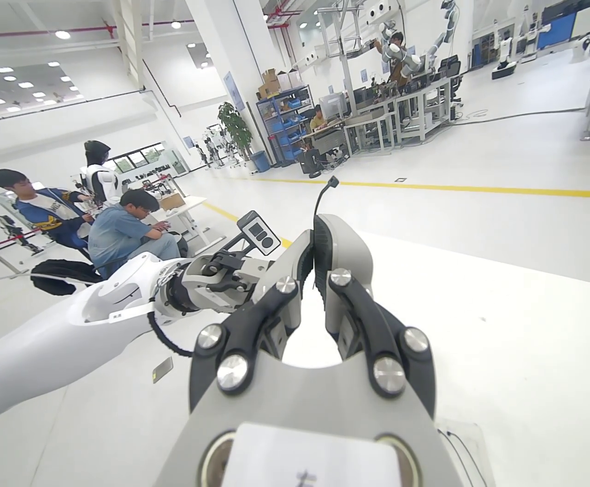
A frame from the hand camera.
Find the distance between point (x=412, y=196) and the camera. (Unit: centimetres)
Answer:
227.4 cm.
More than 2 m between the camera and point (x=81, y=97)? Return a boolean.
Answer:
True
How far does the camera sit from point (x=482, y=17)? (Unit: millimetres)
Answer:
4536 mm.
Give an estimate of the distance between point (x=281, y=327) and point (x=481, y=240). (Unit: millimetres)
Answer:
1857 mm.
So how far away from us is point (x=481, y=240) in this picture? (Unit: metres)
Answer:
1.476 m.
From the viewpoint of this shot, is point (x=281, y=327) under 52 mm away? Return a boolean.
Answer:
False
